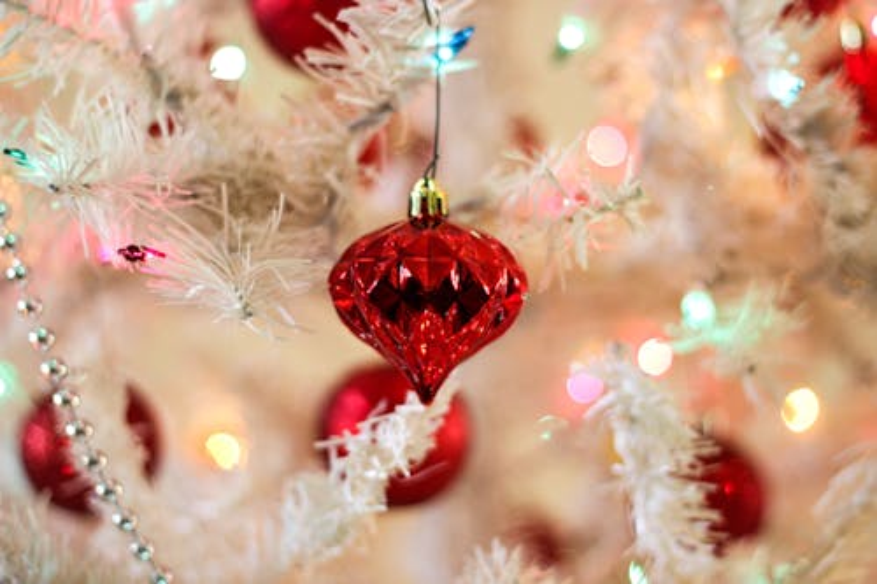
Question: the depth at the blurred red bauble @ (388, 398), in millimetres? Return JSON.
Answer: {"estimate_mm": 578}

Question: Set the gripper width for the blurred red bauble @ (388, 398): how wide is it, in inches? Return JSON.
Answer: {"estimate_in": 2.4}

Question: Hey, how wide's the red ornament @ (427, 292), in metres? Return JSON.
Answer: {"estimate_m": 0.059}

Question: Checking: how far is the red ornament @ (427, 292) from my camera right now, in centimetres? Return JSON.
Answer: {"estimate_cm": 42.8}

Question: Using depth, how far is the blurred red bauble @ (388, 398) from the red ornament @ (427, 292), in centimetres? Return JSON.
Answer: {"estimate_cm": 15.7}

